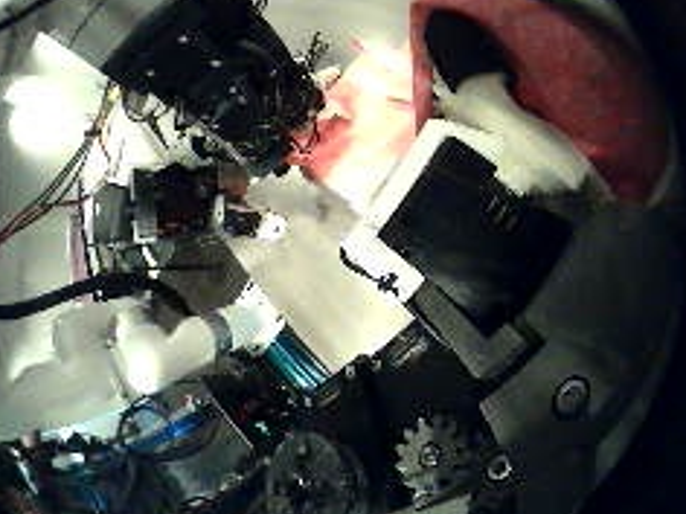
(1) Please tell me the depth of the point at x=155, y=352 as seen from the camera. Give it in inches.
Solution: 9.3 in
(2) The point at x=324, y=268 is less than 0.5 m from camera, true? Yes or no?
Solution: Yes
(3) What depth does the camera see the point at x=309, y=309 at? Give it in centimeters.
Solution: 35.3 cm
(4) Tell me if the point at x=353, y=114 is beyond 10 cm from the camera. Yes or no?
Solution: Yes
